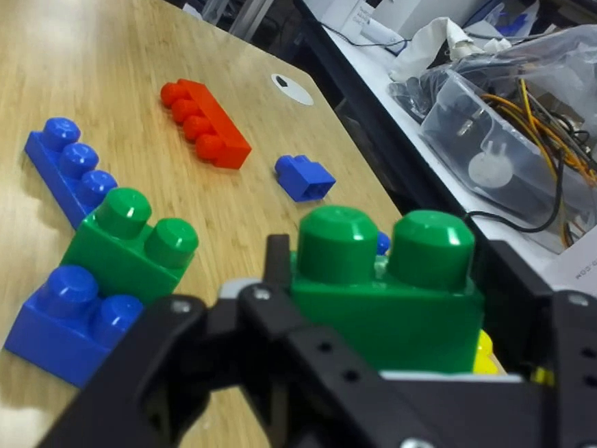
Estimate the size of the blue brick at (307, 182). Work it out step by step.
Real size ≈ 7.3 cm
Opposite edges: (281, 156), (322, 197)
Size in the image = √((322 - 281)² + (197 - 156)²) = 58 px
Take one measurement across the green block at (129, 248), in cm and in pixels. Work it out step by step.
Real size ≈ 6.1 cm
Opposite edges: (83, 219), (179, 280)
Size in the image = √((179 - 83)² + (280 - 219)²) = 114 px
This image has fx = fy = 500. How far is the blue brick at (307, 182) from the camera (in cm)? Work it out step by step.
Depth = focal length × real size / size in the image = 500 × 7.3 / 58 = 62.9 cm
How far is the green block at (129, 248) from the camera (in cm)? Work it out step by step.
Depth = focal length × real size / size in the image = 500 × 6.1 / 114 = 26.8 cm
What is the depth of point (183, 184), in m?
0.491
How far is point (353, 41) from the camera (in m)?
1.444
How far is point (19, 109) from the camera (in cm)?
44.0
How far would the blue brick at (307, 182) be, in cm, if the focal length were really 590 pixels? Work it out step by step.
Depth = focal length × real size / size in the image = 590 × 7.3 / 58 = 74.3 cm
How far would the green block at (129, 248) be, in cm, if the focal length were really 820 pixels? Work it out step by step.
Depth = focal length × real size / size in the image = 820 × 6.1 / 114 = 43.9 cm
